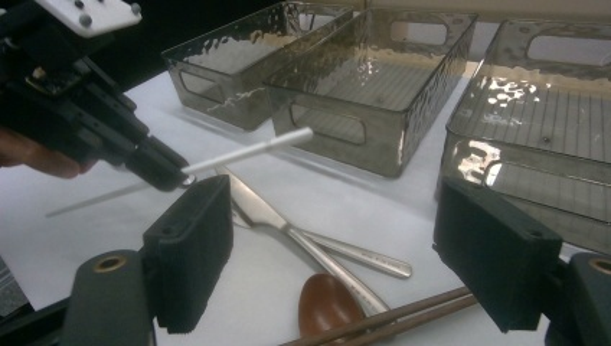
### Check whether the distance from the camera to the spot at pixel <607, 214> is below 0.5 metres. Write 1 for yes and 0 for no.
1

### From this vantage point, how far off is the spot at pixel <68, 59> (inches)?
7.2

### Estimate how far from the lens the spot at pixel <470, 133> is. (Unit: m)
0.340

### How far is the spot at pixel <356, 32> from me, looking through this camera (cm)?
45.3

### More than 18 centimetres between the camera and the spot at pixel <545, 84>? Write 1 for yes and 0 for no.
1

